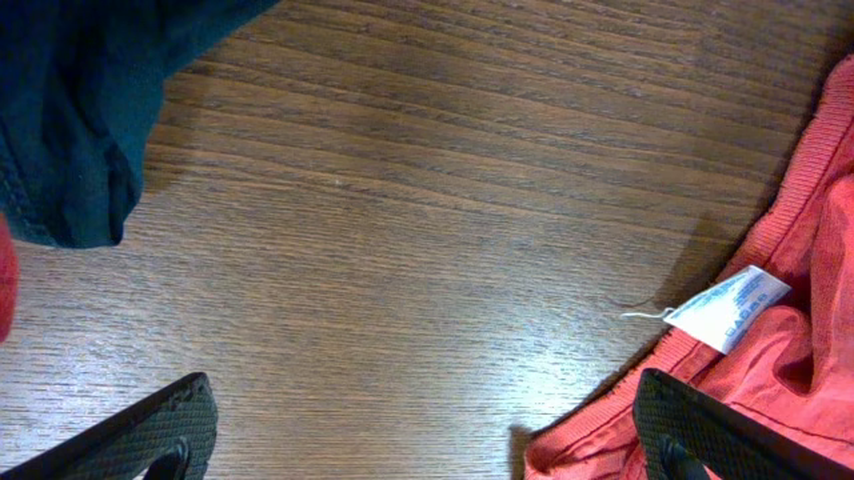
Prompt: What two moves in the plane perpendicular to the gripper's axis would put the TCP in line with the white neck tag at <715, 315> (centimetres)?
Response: right by 10.5; down by 2.1

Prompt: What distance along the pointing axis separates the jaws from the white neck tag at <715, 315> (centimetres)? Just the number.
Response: 5.8

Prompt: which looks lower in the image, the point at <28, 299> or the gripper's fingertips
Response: the gripper's fingertips

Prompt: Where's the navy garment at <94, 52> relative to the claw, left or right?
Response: left

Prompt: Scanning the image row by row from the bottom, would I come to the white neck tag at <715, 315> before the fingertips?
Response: no

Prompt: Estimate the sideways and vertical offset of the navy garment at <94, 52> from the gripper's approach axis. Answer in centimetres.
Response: left by 6.7; up by 6.8

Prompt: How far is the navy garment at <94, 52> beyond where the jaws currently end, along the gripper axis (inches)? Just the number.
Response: 0.9

